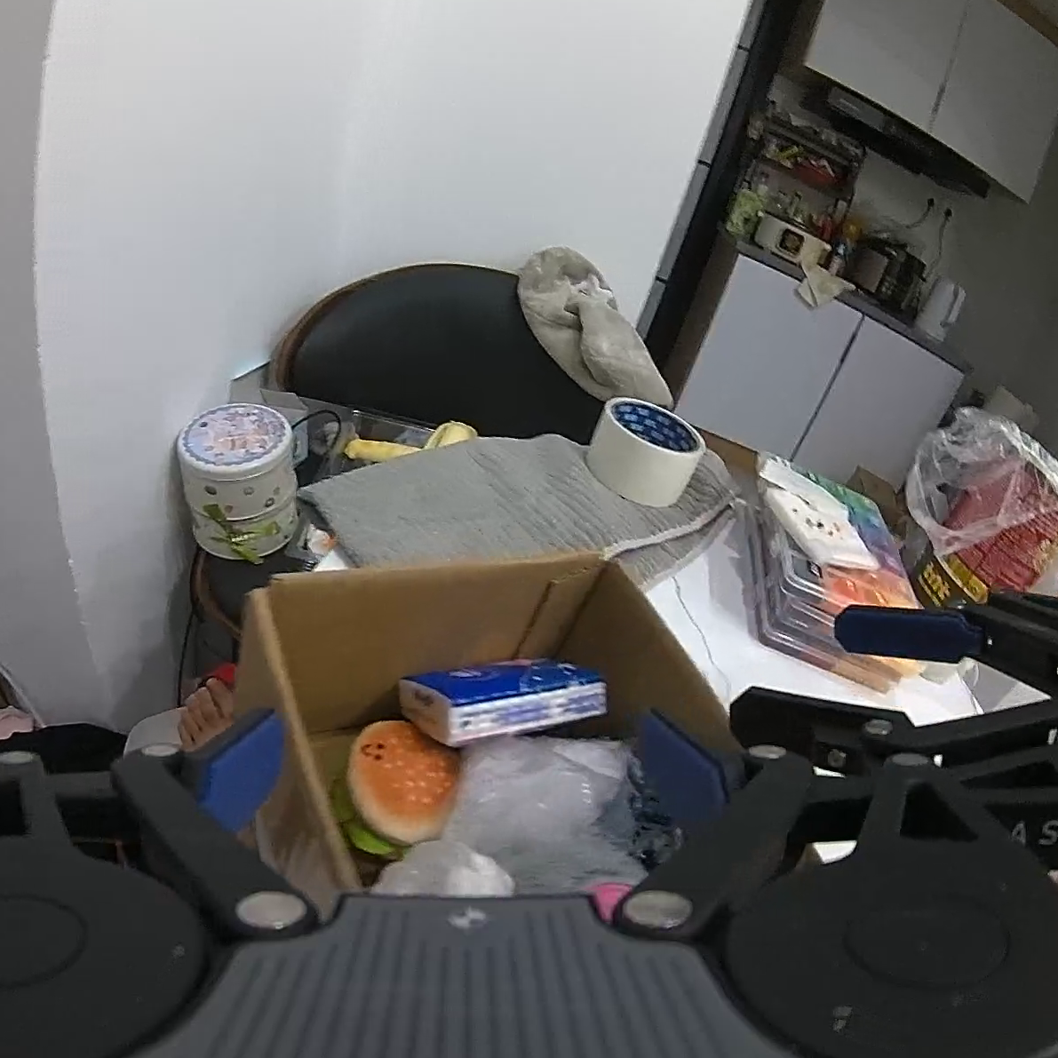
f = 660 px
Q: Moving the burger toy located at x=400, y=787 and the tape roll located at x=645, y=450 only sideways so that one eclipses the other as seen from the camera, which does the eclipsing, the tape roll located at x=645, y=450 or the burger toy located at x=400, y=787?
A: the burger toy
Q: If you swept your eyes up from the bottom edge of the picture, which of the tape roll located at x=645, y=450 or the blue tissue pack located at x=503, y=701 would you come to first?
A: the blue tissue pack
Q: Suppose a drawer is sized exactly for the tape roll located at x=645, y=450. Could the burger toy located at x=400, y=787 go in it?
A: yes
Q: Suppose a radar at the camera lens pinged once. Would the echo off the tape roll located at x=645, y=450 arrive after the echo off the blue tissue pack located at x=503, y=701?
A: yes
